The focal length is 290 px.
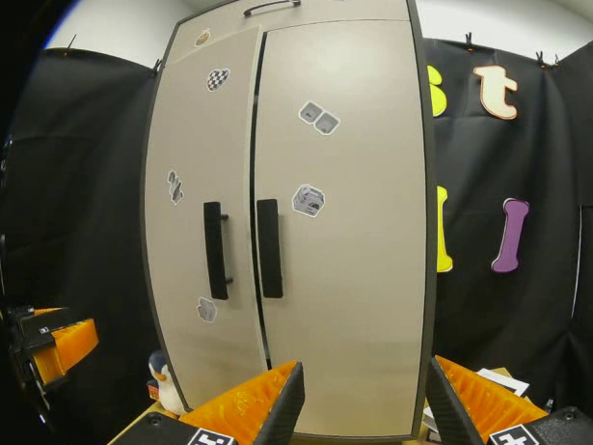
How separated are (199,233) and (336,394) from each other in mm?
346

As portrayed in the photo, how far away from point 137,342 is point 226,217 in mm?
673

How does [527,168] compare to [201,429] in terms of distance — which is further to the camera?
[527,168]

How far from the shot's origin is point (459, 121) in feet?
2.523

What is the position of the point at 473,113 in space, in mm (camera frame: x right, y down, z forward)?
(540, -436, 753)

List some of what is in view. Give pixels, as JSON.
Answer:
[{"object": "small penguin toy", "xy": [161, 376]}]

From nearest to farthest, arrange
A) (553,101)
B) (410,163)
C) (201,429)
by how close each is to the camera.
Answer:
1. (201,429)
2. (410,163)
3. (553,101)

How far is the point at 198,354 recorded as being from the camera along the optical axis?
0.432 m

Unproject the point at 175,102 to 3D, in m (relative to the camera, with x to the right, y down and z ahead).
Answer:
(-0.230, -0.250, 0.437)

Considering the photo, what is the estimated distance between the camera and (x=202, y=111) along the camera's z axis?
1.362 ft

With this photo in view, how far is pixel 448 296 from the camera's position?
0.808 meters

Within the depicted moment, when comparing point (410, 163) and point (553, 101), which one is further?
point (553, 101)

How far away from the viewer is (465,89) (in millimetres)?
751

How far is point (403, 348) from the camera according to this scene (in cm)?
34.8

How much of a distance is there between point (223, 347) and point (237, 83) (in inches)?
18.37

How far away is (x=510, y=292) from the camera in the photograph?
0.752 metres

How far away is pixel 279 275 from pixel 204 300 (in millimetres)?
142

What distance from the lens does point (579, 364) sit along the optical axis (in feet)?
1.723
